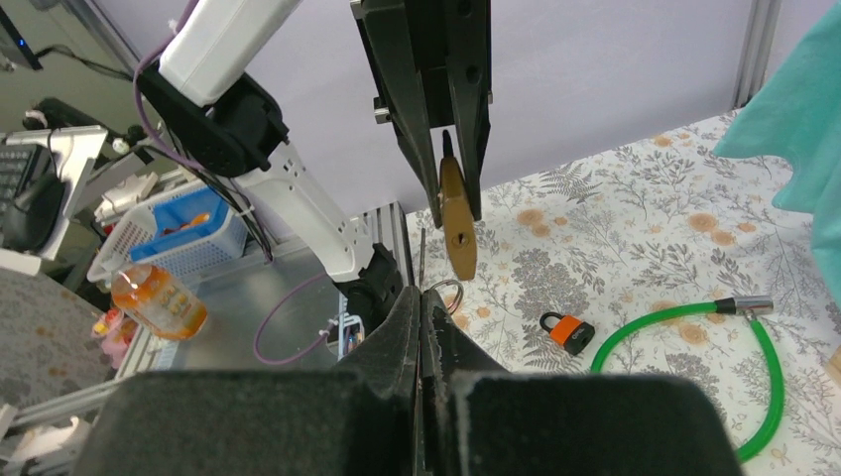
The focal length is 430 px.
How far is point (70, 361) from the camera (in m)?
1.945
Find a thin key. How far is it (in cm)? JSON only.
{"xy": [420, 260], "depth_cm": 77.7}
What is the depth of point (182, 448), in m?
0.030
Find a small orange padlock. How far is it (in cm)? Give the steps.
Location: (567, 332)
Opposite edges: (546, 313), (588, 344)
Apparent size = √((588 − 546)² + (344 − 313)²) = 52 px
True size ≈ 7.3 cm
Distance from the camera = focal length × true size ÷ apparent size = 430 × 7.3 ÷ 52 = 60.4 cm
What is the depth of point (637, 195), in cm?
72.8
